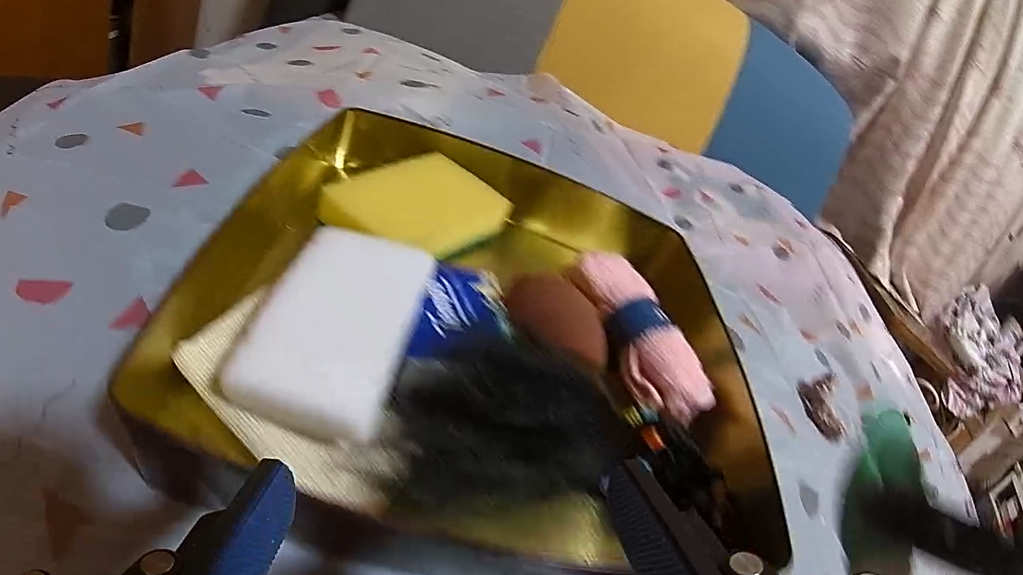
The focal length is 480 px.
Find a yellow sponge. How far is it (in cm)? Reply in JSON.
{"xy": [423, 202], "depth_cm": 28.0}
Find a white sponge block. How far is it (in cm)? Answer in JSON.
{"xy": [318, 354], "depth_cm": 17.0}
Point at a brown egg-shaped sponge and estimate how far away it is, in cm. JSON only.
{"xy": [545, 305], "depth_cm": 23.0}
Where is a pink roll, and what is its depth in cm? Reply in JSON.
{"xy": [658, 365], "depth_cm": 24.8}
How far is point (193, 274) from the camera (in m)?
0.171
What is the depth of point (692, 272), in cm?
31.6
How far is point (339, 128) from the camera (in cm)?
31.9
